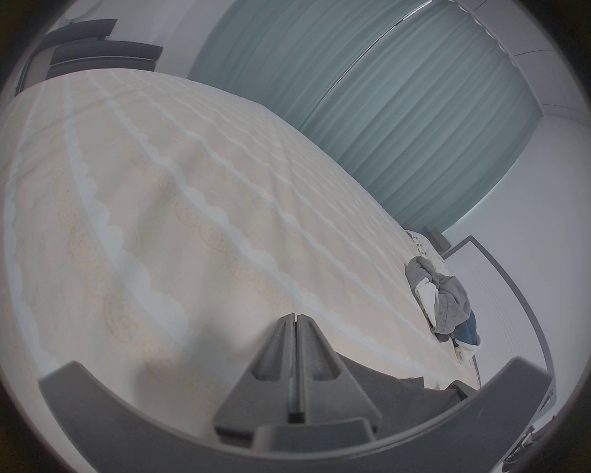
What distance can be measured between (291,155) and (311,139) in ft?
3.666

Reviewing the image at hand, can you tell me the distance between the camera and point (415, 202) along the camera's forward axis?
127.4cm

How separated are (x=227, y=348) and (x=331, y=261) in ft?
0.476

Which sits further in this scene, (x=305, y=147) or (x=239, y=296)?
(x=305, y=147)

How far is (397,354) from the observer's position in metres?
0.152

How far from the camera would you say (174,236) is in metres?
0.093

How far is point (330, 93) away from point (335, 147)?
48.1 cm

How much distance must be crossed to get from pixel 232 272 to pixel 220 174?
12.0cm

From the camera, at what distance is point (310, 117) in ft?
3.901

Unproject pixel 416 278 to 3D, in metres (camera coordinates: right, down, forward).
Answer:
(0.315, 0.107, 0.346)

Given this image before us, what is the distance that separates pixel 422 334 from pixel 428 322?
0.288ft

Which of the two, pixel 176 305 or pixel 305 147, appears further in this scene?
pixel 305 147

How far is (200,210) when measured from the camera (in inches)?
4.72

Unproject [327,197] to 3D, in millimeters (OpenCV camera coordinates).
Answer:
(70, -84, 335)

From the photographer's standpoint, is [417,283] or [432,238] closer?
[417,283]

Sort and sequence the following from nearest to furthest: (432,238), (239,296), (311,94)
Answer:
(239,296)
(311,94)
(432,238)

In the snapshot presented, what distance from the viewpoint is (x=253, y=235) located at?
140 mm

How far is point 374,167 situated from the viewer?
1.248m

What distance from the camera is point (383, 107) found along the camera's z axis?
3.207 ft

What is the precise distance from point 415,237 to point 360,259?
1.178m

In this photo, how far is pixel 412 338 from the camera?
197 millimetres

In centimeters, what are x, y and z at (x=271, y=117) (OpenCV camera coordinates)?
(-12.5, -64.5, 73.7)

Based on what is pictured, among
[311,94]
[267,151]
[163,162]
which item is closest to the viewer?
[163,162]
